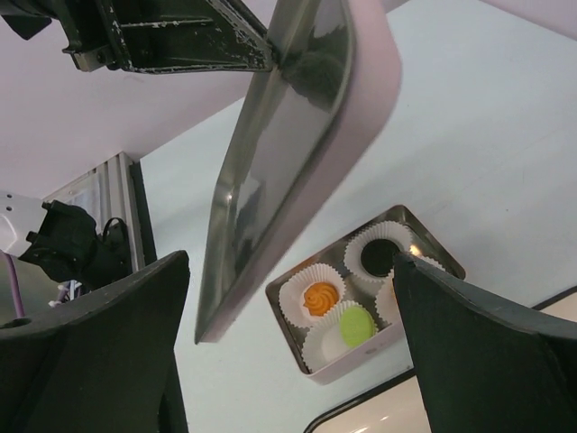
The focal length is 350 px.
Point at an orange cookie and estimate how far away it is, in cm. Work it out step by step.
Location: (321, 295)
Opposite edges: (308, 307), (333, 285)
Apparent size = sqrt((333 - 308)^2 + (307 - 285)^2) = 33 px
True size ≈ 3.9 cm
Distance = focal length * true size / apparent size = 350 * 3.9 / 33 = 41.4 cm
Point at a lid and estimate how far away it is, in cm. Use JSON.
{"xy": [313, 113], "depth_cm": 12.0}
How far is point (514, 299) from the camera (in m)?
0.353
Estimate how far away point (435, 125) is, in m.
0.508
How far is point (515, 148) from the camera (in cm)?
44.5
